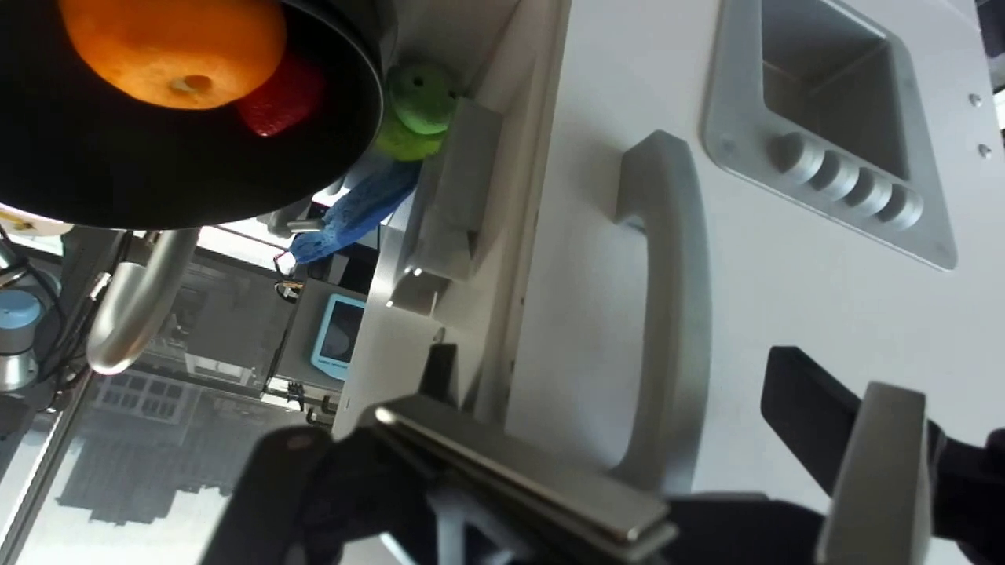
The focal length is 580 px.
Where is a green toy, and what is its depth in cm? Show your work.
Pixel: (420, 83)
Opposite edges: (409, 160), (427, 63)
Size in the image = √((427 - 409)² + (160 - 63)²) = 99 px
True size ≈ 5.1 cm
Distance from the camera = focal length · true size / size in the image = 580 · 5.1 / 99 = 29.9 cm
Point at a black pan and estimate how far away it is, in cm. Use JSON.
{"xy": [116, 162], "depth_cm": 29.5}
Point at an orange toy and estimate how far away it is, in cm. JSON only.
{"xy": [186, 53], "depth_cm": 21.6}
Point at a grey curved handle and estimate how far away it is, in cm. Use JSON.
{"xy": [661, 209], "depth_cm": 16.5}
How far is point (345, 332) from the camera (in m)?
1.787
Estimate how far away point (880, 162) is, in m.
0.265
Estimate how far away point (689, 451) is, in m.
0.137
